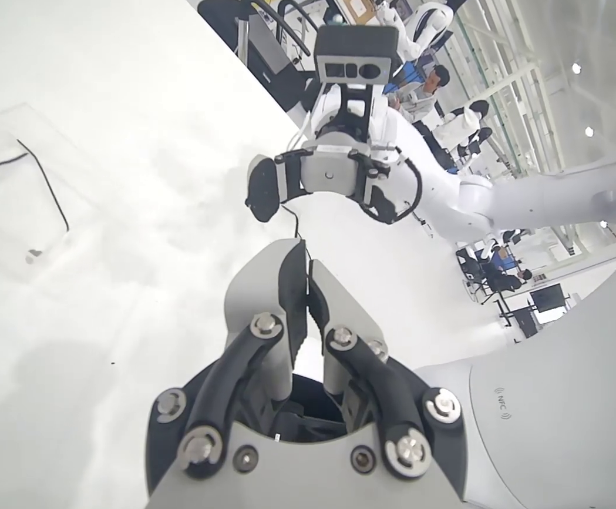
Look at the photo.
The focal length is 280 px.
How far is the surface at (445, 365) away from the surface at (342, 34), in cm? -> Approx. 46.2 centimeters.
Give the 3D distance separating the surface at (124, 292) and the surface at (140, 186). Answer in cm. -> Approx. 12.0 centimeters.
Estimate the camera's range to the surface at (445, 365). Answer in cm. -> Approx. 44.6 centimeters.
